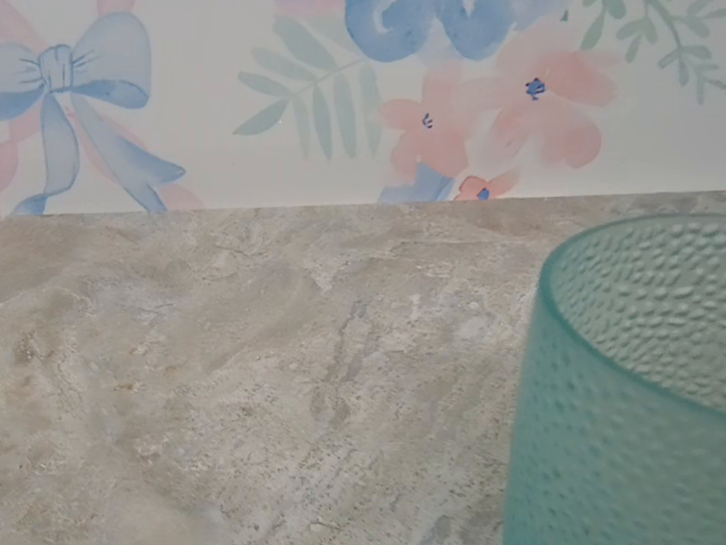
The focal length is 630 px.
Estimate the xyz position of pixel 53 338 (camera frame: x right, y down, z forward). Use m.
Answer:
(-0.175, 0.034, 0.326)

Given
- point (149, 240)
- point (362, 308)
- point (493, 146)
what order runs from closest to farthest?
1. point (362, 308)
2. point (149, 240)
3. point (493, 146)

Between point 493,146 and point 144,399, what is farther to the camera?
point 493,146

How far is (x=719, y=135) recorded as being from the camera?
1.694 feet

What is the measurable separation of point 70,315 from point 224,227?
13.4cm

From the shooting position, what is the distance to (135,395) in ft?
0.96

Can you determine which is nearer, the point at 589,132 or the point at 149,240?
the point at 149,240

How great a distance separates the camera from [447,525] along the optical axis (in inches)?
9.67

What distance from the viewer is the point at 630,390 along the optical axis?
137 millimetres

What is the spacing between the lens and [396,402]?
30.1cm

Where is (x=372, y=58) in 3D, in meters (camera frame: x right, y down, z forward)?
(-0.001, -0.135, 0.467)

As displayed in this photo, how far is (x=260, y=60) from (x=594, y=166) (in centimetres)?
24.3

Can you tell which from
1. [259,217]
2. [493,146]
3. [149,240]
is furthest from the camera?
[493,146]

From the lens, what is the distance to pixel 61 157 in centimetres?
47.0

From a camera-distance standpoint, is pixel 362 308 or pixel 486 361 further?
pixel 362 308

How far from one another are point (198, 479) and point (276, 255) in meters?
0.19

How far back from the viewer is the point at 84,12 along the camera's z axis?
427 mm

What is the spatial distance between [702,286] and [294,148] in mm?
336

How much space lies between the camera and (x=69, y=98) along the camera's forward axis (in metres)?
0.45

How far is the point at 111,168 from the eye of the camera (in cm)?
47.9

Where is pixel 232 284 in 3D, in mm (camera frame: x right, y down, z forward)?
(-81, 7, 382)

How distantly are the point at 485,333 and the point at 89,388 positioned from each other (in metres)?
0.20

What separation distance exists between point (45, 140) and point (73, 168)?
3.0cm
